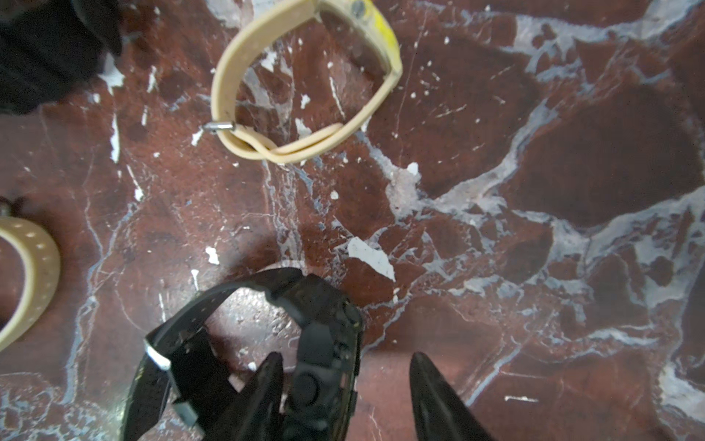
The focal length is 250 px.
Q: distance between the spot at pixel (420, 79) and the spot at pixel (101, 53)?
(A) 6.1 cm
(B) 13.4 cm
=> B
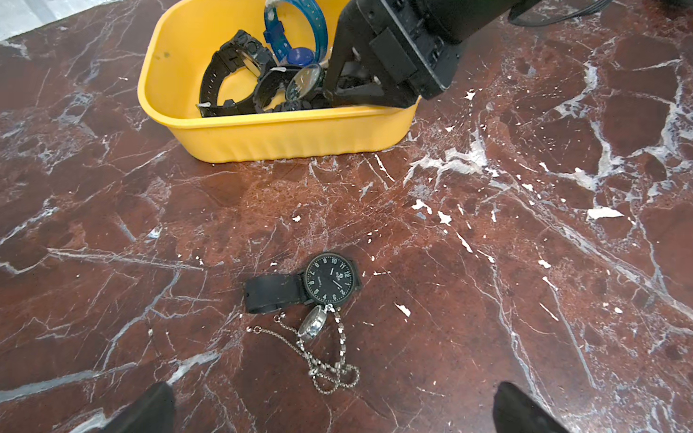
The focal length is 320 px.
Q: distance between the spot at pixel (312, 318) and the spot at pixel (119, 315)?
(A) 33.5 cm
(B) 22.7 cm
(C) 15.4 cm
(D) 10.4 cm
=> C
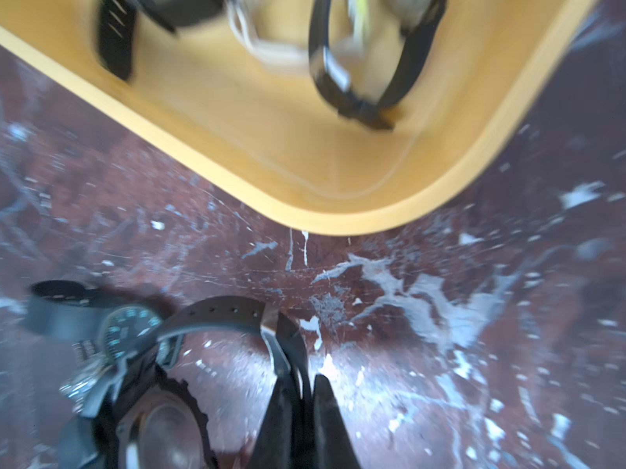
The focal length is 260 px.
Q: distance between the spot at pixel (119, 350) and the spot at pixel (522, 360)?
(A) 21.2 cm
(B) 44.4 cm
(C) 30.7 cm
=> A
